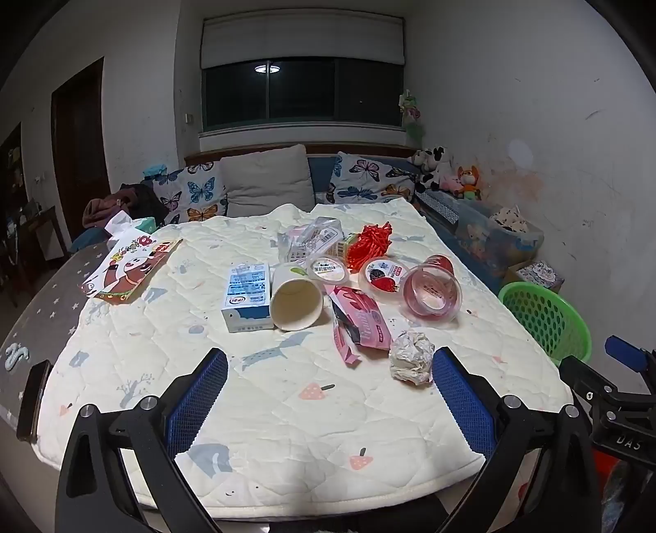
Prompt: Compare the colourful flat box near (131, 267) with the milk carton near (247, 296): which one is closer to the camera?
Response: The milk carton.

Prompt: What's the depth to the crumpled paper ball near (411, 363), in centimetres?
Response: 24.1 cm.

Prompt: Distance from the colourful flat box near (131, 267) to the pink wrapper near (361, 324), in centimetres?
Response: 52.1 cm.

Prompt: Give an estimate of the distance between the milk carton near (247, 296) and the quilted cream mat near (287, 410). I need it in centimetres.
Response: 15.8 cm.

